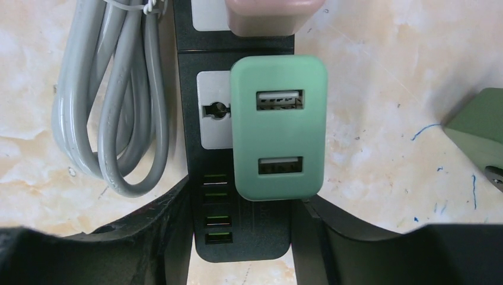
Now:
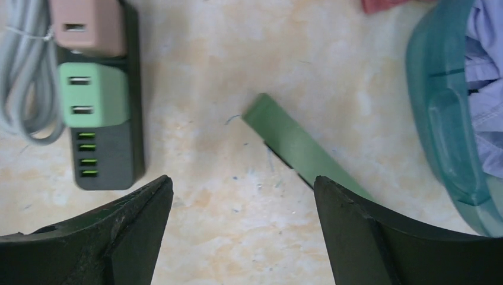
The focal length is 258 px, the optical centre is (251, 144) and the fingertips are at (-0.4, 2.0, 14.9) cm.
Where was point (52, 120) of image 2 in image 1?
[150, 143]
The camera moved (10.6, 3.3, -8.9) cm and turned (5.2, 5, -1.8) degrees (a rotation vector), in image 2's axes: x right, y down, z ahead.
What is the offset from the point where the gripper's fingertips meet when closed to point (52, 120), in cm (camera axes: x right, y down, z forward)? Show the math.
Match in image 1: (150, 143)
Lens distortion: small
Without the rotation = (150, 143) rotated by (-5.2, -5, 1.8) degrees = (122, 163)
Disparity in x = 122 - 52 = 70 px
Pixels from centre = 122 - 251 = -129 px
Depth = (focal length × move right - pixels from centre × move ahead) / disparity = (258 × 10.6 - (-129) × (-8.9)) / 70 = (2734.8 - 1148.1) / 70 = 1586.7 / 70 = 22.7 cm
Right of the camera ≈ -17.9 cm
Down from the camera ≈ -2.1 cm
Offset = (right, down, depth) - fingertips = (-17.9, -2.1, 22.7) - (-0.4, 2.0, 14.9) = (-17.5, -4.1, 7.8) cm
Between the fingers? no
